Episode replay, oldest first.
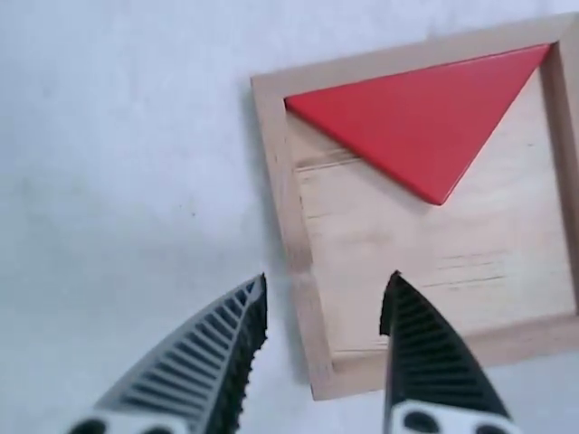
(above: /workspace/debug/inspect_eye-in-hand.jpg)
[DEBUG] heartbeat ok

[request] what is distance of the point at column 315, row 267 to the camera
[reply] 155 millimeters.
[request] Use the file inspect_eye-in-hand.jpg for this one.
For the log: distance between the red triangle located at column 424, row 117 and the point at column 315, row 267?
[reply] 67 millimeters.
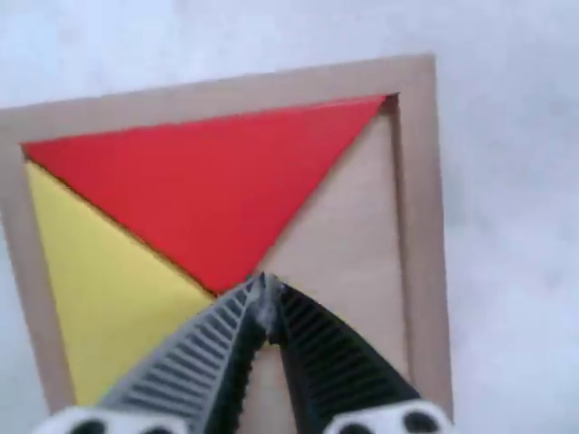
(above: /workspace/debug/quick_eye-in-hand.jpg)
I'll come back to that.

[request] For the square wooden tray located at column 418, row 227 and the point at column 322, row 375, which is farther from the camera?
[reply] The square wooden tray located at column 418, row 227.
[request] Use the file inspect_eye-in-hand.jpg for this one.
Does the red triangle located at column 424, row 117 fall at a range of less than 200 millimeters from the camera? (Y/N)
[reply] Y.
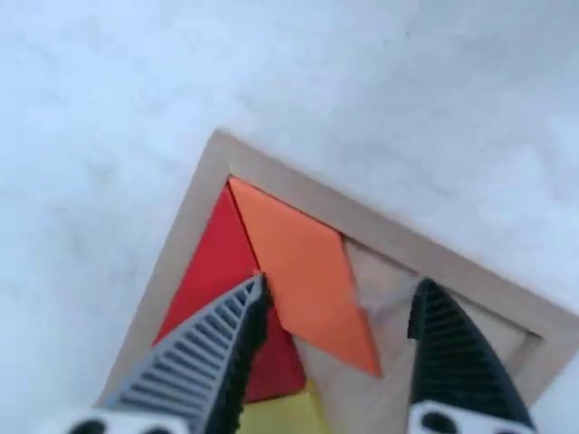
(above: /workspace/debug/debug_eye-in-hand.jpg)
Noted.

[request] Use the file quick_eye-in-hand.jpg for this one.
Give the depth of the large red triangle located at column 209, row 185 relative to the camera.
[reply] 115 millimeters.
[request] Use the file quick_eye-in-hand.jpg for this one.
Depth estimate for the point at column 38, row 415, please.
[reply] 130 millimeters.
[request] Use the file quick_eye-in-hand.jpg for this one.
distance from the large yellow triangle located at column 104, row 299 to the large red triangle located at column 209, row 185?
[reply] 46 millimeters.
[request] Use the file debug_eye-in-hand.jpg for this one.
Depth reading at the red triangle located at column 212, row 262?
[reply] 118 millimeters.
